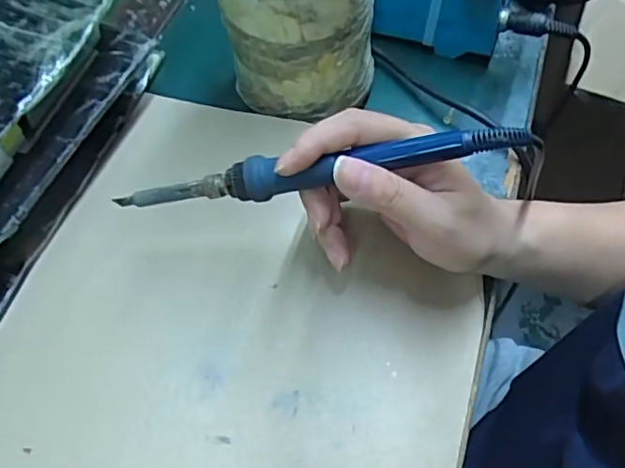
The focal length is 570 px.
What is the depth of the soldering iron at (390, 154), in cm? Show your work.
Edge pixels: (115, 198), (536, 140)
Real span across the line of sight ≈ 21.3 cm
Span in pixels = √((536 - 115)² + (198 - 140)²) = 425 px
Distance = focal length · real span / span in pixels = 570 · 21.3 / 425 = 28.6 cm
